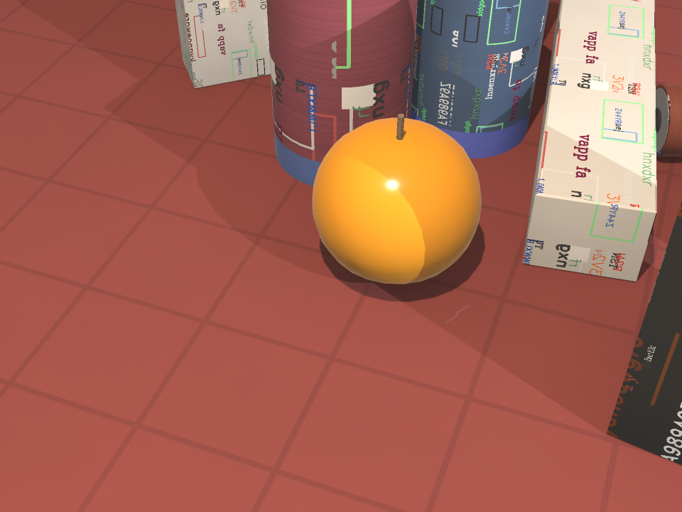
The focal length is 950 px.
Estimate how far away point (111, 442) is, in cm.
32.8
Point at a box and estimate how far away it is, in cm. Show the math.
Pixel: (597, 142)
Opposite edges: (541, 126), (656, 142)
Apparent size = sqrt((656 - 541)**2 + (142 - 126)**2) = 116 px
Physical size ~ 4.7 cm
Distance from the camera = focal length * physical size / apparent size = 950 * 4.7 / 116 = 38.5 cm
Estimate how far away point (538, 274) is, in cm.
38.9
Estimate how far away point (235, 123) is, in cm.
46.6
